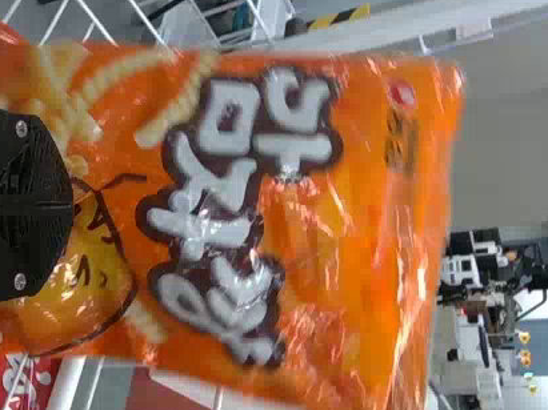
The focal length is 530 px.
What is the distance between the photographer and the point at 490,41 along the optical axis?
1.760 metres

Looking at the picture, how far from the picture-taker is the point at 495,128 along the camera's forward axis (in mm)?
1817

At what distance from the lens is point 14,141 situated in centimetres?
13.4

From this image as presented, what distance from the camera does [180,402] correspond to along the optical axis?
1.887 meters

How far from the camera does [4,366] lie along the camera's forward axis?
266mm

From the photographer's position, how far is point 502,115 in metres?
1.766

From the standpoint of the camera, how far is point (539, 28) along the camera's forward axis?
1702 mm

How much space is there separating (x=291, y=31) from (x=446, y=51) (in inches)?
27.05

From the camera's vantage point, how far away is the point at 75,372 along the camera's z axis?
0.284 metres

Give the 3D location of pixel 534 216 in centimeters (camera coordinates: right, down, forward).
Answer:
(105.0, 4.6, 217.0)

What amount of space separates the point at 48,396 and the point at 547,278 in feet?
6.670

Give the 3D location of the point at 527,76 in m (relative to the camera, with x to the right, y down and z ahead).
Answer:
(0.795, -0.406, 1.680)

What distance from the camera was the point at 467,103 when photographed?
5.724 feet

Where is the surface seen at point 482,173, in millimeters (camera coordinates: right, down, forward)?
(776, -118, 2001)
